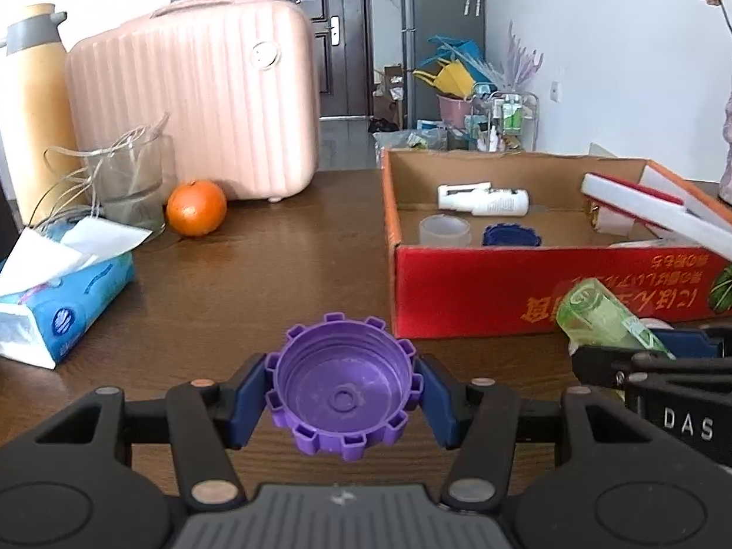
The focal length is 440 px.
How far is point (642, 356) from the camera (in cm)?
13.4
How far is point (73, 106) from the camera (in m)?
0.439
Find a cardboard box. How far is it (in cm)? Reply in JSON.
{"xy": [443, 292], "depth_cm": 26.9}
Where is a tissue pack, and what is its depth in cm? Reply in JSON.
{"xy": [35, 326], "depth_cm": 24.8}
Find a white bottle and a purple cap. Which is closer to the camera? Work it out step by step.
White bottle: pixel (479, 199), depth ≈ 45.2 cm
Purple cap: pixel (345, 385), depth ≈ 14.7 cm
Comparison: 14.7 < 45.2
Closer: purple cap
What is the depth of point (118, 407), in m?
0.083
